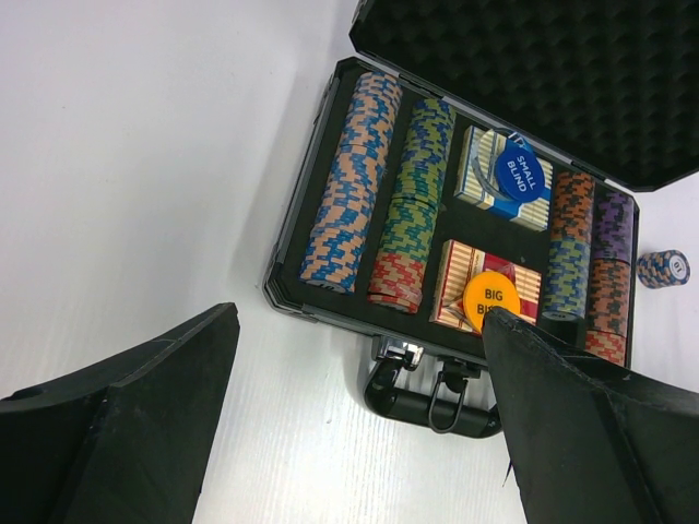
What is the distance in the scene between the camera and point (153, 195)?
316mm

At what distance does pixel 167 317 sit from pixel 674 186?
60.5cm

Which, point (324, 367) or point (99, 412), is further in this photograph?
point (324, 367)

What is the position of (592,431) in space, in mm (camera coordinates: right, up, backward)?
(44, -31, -78)

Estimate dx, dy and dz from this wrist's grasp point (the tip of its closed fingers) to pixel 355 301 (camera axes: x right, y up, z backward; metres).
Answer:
(-0.001, -0.008, -0.153)

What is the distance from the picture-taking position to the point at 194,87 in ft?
1.124

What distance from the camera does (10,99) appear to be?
29.5 cm

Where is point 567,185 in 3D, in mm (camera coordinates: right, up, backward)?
(193, 71, -386)

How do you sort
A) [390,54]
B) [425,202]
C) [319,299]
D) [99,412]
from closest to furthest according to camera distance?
[99,412] → [319,299] → [425,202] → [390,54]

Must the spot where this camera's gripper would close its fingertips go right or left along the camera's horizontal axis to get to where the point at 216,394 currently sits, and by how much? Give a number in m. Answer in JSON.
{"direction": "left", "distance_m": 0.043}

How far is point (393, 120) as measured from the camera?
1.083ft

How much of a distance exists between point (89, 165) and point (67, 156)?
1.5cm

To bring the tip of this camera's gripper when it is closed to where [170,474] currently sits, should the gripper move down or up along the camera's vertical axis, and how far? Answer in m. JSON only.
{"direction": "down", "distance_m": 0.031}

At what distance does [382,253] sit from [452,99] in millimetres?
160

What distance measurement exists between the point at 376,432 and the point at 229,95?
0.986 ft

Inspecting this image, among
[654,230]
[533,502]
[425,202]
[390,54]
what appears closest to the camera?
[533,502]

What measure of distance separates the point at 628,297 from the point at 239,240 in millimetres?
343

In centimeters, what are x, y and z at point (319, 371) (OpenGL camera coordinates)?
(-2.8, -8.5, -33.4)

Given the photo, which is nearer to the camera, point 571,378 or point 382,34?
point 571,378

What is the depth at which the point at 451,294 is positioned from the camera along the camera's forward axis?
32.0 centimetres

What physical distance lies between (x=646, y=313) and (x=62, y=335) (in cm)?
55.8

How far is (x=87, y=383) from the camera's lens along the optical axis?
8.0cm

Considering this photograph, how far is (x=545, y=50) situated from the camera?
1.079ft

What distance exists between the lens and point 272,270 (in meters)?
0.290

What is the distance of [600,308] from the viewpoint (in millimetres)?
373

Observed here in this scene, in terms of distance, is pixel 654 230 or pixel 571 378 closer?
pixel 571 378

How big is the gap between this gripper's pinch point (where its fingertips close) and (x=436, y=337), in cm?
18.2
